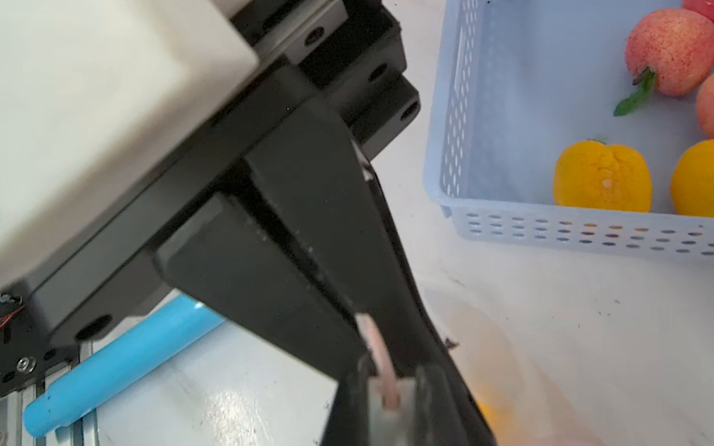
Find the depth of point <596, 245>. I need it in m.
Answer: approx. 0.352 meters
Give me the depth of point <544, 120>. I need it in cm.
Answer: approx. 41.0 centimeters
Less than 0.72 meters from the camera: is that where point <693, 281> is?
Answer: yes
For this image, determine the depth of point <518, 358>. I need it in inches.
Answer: approx. 14.2 inches
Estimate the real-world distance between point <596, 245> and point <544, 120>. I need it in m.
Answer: approx. 0.109 meters
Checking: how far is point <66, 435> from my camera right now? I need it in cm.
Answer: approx. 43.3 centimeters
